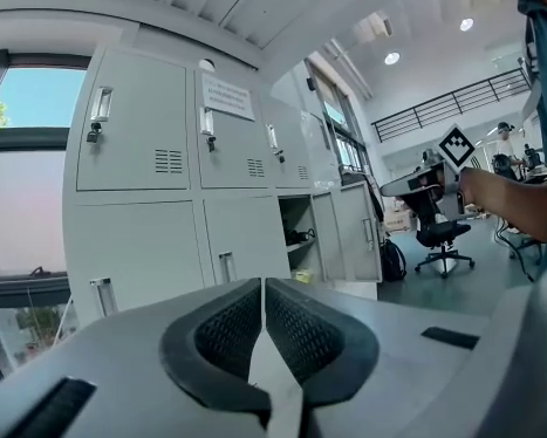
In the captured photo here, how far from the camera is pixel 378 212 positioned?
7.593 feet

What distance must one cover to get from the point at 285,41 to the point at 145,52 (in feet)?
4.933

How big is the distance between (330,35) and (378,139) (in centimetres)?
594.9

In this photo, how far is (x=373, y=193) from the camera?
2.347m

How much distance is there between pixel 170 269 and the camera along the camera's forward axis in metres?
0.372

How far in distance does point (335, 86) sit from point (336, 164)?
4.132 metres

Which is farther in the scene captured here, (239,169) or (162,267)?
(239,169)

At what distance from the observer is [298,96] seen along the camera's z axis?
6.301 ft

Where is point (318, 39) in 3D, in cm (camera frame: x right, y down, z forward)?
(42.5, -154.3, 106.6)

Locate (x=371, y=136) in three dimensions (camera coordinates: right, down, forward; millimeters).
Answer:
(3483, -2779, 5359)

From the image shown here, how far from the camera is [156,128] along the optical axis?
1.194 ft

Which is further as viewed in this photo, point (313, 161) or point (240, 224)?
point (313, 161)

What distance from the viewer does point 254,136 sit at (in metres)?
0.615

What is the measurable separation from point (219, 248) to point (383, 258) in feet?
7.023

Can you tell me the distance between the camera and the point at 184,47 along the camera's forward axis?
86.1 centimetres

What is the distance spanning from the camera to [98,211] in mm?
270

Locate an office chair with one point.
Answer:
[438, 231]
